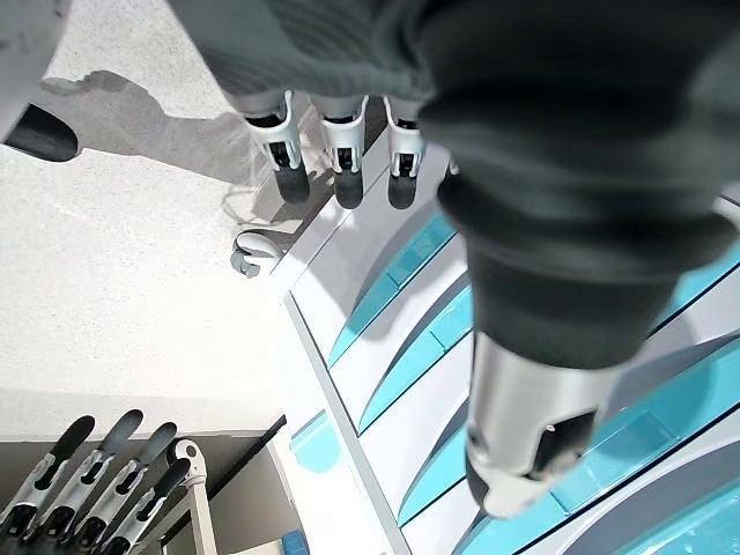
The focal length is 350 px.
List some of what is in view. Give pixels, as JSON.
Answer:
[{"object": "drawer fronts", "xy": [406, 337]}]

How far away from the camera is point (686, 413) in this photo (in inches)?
10.43

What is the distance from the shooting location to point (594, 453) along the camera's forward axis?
293 mm

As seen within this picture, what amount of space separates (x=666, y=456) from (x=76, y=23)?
83.1 centimetres

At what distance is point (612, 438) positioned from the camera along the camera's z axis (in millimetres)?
289

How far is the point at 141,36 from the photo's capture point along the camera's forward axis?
533 mm

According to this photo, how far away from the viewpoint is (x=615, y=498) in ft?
0.91

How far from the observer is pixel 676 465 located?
0.26m

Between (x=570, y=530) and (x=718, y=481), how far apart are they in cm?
10.9

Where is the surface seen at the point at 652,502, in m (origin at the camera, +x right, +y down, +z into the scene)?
(0.217, 0.146, 0.264)

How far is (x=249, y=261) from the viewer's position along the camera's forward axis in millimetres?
750

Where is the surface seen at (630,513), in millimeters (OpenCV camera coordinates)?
(205, 157, 270)

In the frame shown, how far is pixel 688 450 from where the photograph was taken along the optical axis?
25.9 centimetres

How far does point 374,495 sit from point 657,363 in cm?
32.7

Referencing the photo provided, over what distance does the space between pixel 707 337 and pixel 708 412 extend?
5.6 centimetres
